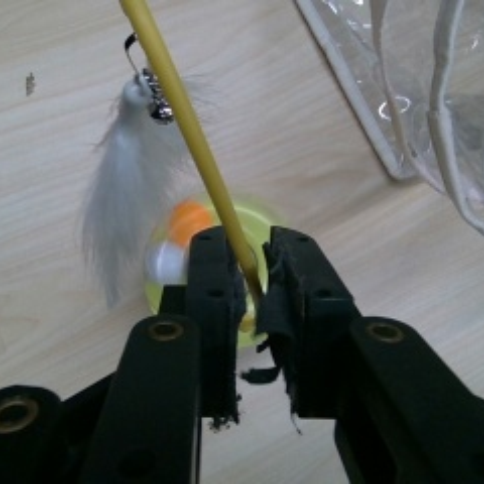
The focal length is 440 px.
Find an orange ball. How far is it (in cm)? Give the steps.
Location: (192, 220)
Edges: (168, 237), (204, 207)
Size in pixels = sqrt((204 - 168)**2 + (237 - 207)**2) = 47 px
Real size ~ 2.6 cm
Distance from the camera = focal length * real size / size in pixels = 440 * 2.6 / 47 = 24.3 cm
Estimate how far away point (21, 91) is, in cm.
28.8
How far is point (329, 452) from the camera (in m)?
0.282
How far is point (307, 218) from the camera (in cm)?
30.1
